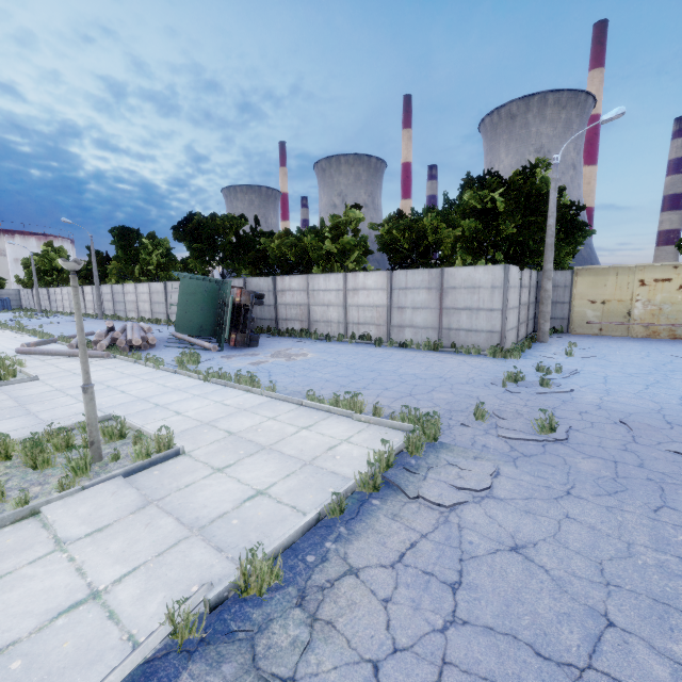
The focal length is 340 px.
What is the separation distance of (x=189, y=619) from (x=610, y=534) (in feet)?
14.6

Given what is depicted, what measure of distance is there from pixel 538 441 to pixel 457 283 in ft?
34.3

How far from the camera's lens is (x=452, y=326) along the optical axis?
15.8m

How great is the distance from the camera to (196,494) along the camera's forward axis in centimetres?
477

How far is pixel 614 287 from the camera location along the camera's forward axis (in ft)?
61.9

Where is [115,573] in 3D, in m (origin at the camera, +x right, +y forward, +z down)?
(-2.28, 3.45, 2.36)

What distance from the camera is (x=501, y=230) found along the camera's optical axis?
16.9 meters

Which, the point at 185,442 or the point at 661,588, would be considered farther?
the point at 185,442

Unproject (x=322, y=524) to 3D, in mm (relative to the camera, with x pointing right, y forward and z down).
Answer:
(-226, 4125, 2224)

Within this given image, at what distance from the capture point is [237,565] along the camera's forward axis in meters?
3.54

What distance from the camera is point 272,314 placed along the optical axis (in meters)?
22.9

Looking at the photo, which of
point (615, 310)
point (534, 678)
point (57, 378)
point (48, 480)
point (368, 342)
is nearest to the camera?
point (534, 678)

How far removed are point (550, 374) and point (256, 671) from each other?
1114 centimetres

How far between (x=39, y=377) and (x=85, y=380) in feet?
28.3

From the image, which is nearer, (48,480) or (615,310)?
(48,480)

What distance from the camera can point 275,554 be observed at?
11.8ft

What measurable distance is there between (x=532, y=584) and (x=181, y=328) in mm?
20543

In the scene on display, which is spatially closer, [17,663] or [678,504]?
[17,663]

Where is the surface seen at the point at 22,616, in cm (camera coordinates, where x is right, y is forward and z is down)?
(-281, 301, 243)

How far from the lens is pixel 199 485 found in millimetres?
5008

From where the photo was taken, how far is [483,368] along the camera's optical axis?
1204 cm

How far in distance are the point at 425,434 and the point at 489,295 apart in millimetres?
10245

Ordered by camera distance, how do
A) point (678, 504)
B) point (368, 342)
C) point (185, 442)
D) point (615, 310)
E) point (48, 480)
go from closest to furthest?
point (678, 504), point (48, 480), point (185, 442), point (368, 342), point (615, 310)
